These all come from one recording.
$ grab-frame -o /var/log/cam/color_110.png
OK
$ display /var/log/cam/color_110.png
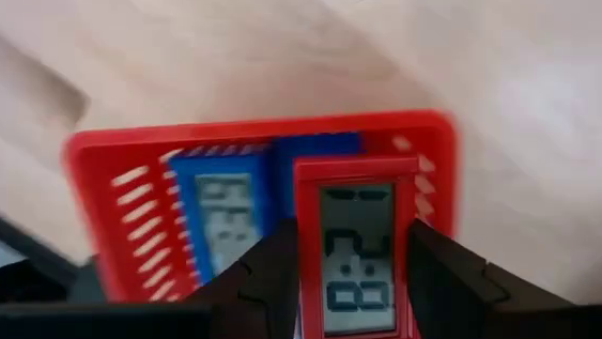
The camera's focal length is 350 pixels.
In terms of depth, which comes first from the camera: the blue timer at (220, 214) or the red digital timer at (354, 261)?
The red digital timer.
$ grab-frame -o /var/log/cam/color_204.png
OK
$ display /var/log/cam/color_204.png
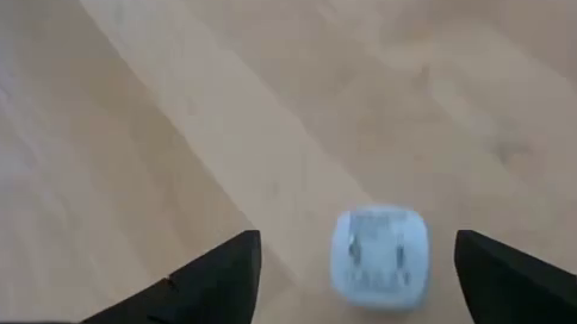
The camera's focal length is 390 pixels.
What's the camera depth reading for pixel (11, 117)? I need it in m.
0.236 m.
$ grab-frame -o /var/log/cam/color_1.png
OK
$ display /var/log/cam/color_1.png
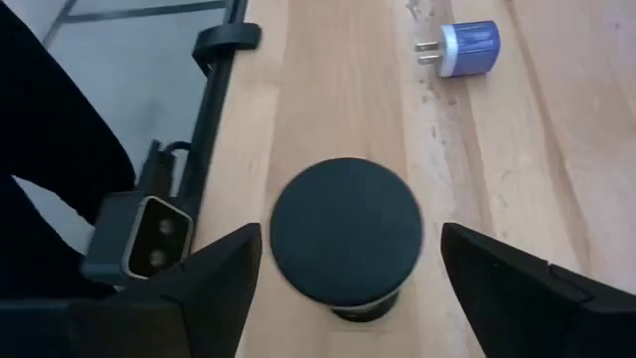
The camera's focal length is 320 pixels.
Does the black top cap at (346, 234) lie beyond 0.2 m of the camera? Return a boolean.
False
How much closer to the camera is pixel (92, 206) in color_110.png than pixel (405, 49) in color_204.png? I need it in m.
0.071 m.
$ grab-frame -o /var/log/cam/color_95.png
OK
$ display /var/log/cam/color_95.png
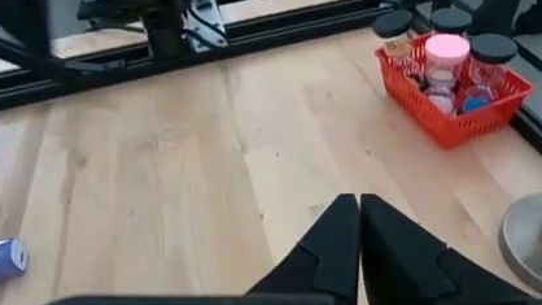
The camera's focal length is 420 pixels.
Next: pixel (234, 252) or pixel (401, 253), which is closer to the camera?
Pixel (401, 253).
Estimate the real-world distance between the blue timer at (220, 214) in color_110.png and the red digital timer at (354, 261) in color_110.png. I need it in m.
0.052 m.
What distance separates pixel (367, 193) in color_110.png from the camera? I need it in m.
0.093 m.
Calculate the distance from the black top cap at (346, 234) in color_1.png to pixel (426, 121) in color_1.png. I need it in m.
0.153 m.
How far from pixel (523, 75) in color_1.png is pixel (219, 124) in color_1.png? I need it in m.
0.220 m.
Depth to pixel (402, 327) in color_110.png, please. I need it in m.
0.096 m.
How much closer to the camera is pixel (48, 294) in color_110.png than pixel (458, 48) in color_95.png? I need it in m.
0.203 m.
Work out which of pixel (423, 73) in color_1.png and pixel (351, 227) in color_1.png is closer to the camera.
Pixel (351, 227) in color_1.png.
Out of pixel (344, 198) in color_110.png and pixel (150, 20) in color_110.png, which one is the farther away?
Pixel (150, 20) in color_110.png.
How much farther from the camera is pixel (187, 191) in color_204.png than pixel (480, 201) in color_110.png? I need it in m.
0.029 m.
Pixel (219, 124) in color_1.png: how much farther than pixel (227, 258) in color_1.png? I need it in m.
0.165 m.
